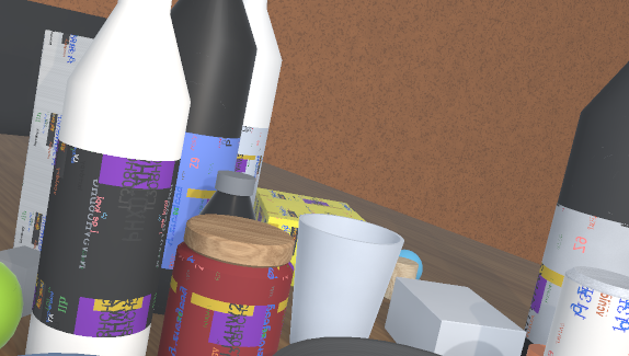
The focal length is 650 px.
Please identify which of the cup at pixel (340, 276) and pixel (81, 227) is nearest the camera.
Pixel (81, 227).
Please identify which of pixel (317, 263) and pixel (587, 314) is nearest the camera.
Pixel (587, 314).
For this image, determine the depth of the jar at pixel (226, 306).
15.7 in.
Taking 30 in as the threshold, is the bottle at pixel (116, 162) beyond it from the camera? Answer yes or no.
No.
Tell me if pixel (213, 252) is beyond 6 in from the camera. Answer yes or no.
Yes.
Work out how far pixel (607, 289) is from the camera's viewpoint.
14.8 in.
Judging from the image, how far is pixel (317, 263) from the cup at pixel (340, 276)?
0.8 in.
